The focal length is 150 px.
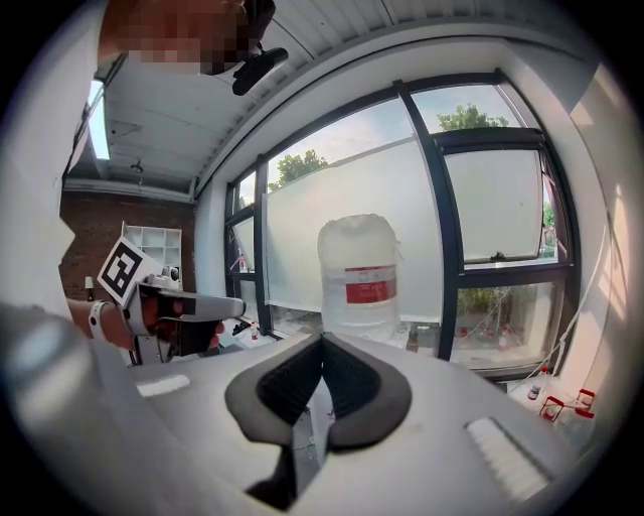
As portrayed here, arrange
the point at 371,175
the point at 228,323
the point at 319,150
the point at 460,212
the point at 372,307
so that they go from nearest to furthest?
the point at 372,307, the point at 460,212, the point at 371,175, the point at 319,150, the point at 228,323

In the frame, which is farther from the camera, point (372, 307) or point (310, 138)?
point (310, 138)

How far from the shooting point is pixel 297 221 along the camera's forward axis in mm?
1381

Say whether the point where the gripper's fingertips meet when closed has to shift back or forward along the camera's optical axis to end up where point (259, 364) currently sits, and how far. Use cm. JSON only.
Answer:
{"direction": "back", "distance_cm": 4.7}

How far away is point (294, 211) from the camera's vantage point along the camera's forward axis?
1402 millimetres

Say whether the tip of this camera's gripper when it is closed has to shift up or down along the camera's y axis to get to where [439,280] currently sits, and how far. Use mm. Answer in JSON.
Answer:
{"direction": "down", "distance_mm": 82}

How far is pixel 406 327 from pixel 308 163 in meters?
1.588

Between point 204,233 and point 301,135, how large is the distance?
1996 mm

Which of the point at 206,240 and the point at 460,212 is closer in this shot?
the point at 460,212

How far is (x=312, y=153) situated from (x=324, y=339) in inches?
62.51

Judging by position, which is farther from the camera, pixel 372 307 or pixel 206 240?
pixel 206 240

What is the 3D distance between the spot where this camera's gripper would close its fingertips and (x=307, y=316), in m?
1.357

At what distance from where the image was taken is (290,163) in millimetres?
1452

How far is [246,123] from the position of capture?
3.960ft

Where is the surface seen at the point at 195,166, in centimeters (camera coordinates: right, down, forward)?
(-212.0, -153.9, 190.5)

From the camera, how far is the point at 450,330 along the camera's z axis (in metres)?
0.635

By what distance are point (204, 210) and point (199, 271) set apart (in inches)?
41.66

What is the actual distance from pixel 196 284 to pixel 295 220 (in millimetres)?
2527

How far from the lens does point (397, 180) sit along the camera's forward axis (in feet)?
2.911

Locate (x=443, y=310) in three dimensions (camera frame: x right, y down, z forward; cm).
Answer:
(66.2, 28.8, 67.0)

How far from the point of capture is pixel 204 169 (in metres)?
1.981

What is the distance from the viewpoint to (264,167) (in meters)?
1.661

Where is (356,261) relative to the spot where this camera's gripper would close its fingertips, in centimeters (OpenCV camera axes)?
(10.2, -4.3, 29.5)

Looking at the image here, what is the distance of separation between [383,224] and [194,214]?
11.650 ft

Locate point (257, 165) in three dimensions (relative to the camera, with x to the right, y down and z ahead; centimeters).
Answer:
(-79.7, -114.6, 164.3)

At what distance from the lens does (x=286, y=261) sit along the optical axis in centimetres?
146.8

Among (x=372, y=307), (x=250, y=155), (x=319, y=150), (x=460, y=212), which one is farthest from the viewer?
(x=250, y=155)
